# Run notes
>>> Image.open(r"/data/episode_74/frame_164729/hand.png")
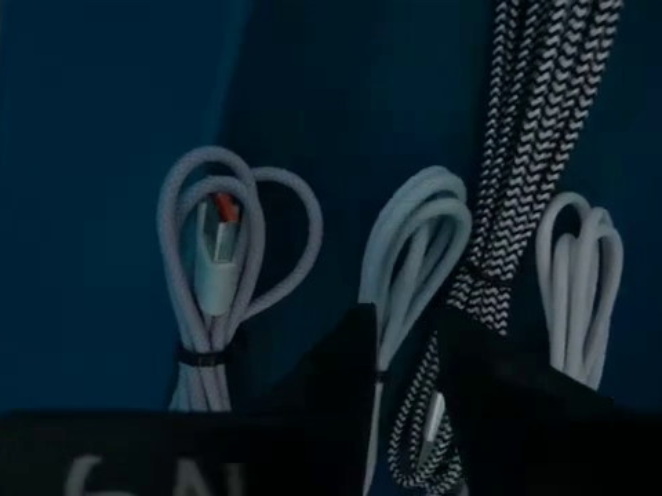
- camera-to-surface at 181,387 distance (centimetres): 12.9
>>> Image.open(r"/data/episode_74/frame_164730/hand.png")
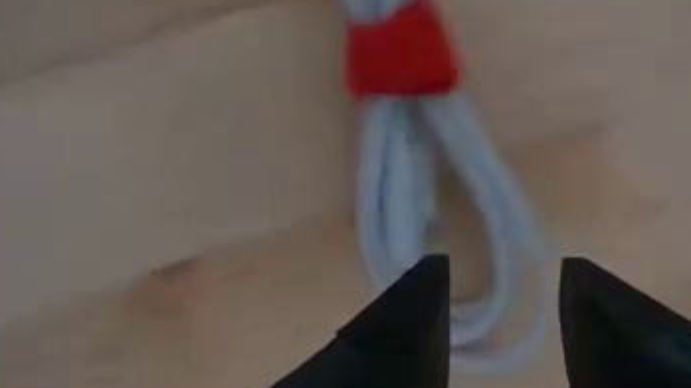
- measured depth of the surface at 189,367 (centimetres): 17.1
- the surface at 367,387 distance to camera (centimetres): 6.3
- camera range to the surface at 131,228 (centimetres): 16.2
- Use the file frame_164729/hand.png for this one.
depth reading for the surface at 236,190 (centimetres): 11.4
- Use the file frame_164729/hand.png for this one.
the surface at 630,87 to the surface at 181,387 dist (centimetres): 14.9
